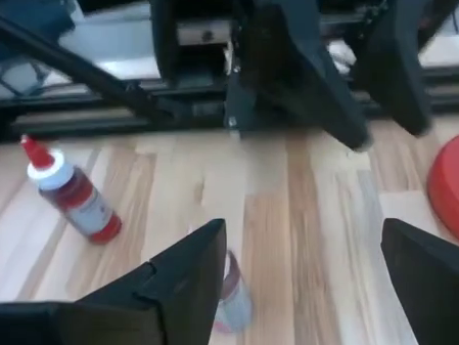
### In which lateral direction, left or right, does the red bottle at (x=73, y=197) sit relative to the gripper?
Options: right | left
left

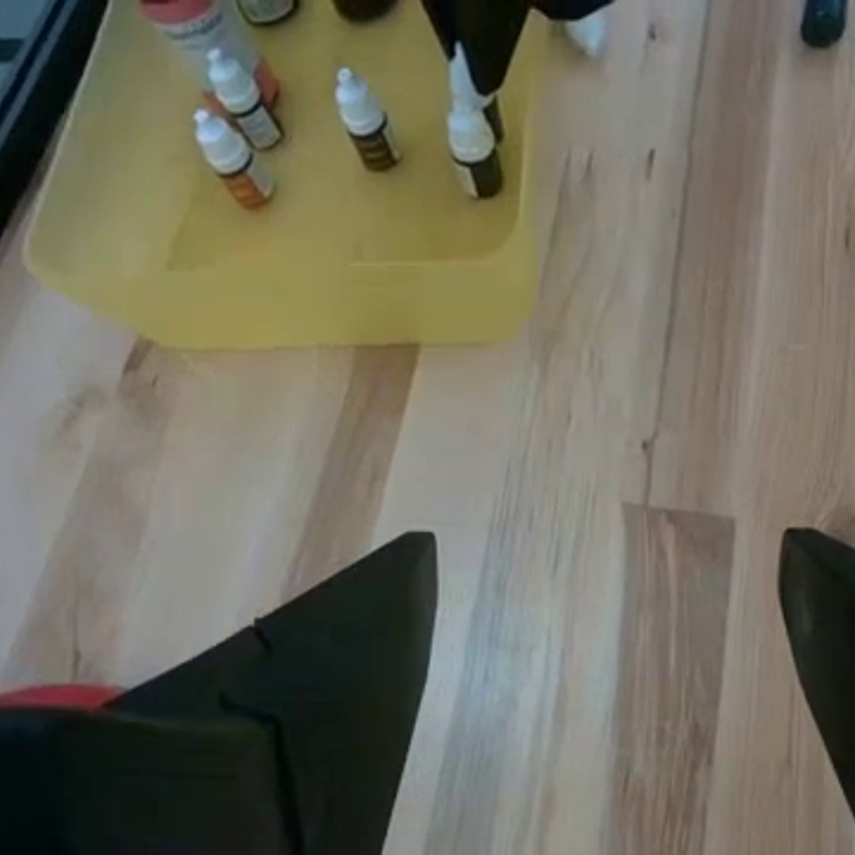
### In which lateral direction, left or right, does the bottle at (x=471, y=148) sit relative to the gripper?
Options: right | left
left

